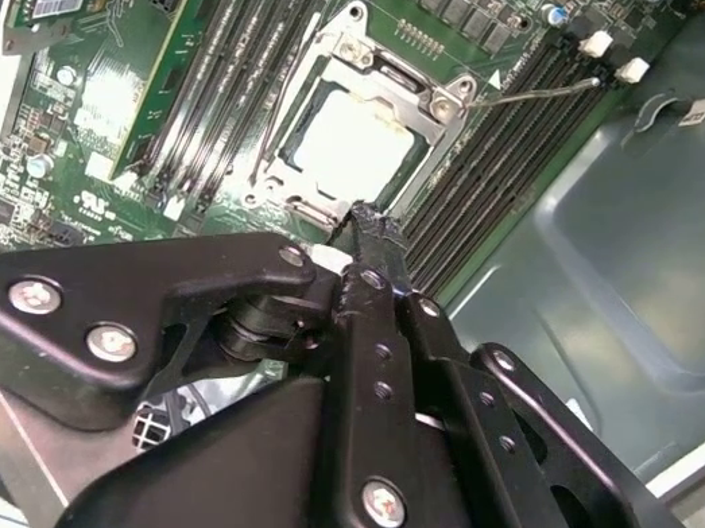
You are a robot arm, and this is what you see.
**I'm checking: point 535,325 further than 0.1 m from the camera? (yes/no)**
yes

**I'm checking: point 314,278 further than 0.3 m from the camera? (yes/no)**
no

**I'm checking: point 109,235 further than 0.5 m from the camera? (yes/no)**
no

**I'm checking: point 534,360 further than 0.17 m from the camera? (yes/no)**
yes

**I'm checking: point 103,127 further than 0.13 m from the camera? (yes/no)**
yes

